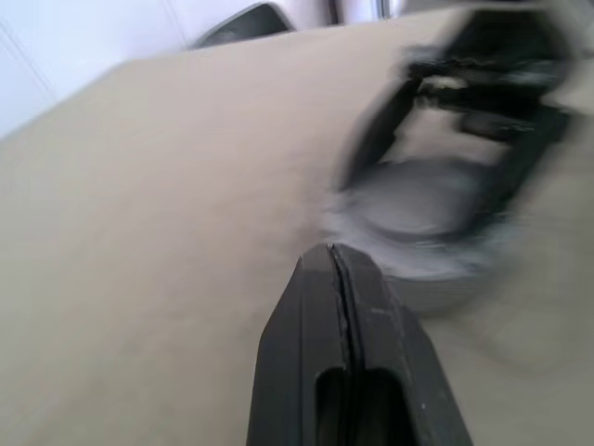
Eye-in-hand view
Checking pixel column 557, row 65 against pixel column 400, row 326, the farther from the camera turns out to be pixel column 557, row 65.
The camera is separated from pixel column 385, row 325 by sixty-four millimetres.
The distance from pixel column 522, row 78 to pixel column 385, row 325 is one hundred fifty-four millimetres.
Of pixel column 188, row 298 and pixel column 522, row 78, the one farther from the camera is pixel column 188, row 298.
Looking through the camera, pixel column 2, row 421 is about one hundred seventy-seven millimetres away.
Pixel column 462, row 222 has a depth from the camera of one hundred fifty-five millimetres.
